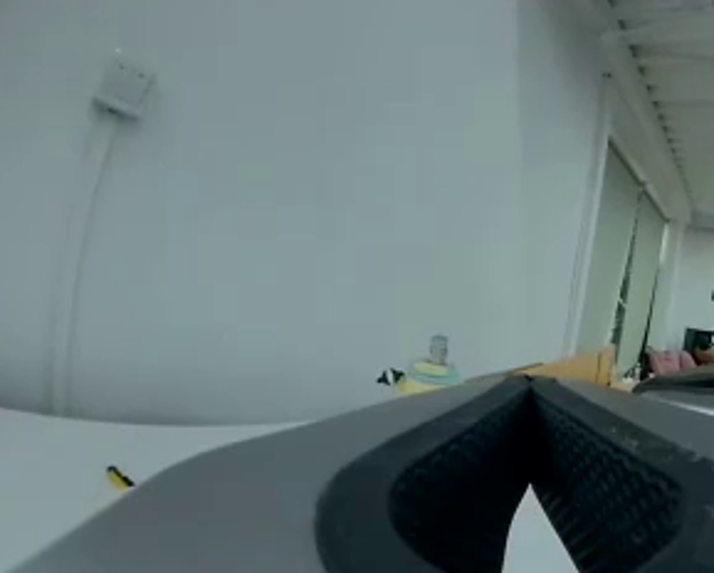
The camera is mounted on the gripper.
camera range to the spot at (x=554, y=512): 9.0 centimeters.
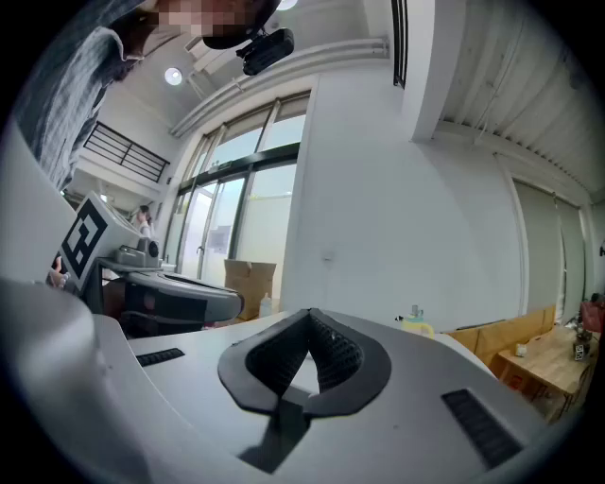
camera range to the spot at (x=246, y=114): 312.2 centimeters.
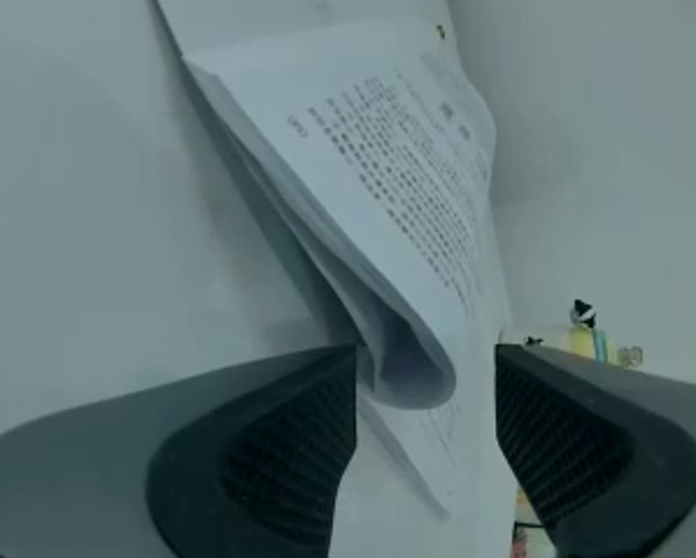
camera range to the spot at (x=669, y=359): 85.1 centimeters.
